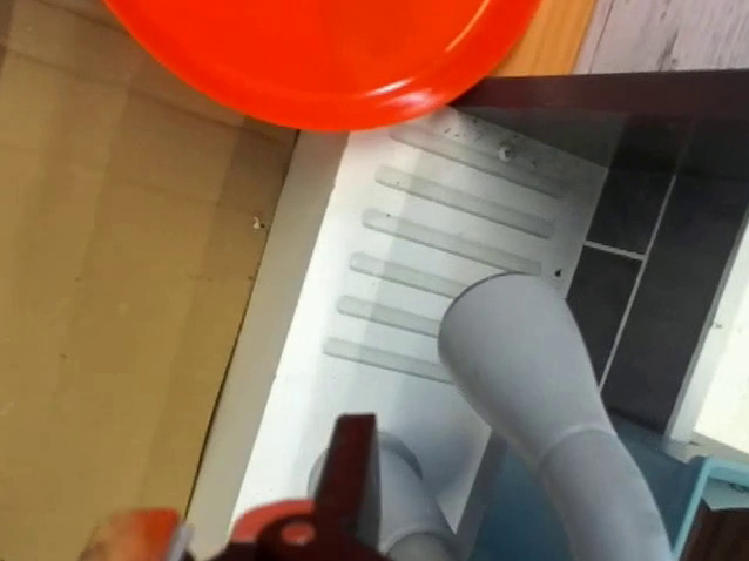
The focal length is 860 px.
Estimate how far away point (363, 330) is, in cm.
36.1
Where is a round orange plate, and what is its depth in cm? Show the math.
Location: (331, 24)
Endpoints: (127, 26), (526, 26)
Size in the image = 526 - 127 = 399 px
True size ≈ 14.4 cm
Distance = focal length · true size / size in the image = 860 · 14.4 / 399 = 31.0 cm
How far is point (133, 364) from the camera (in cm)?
42.1
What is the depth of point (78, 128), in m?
0.384
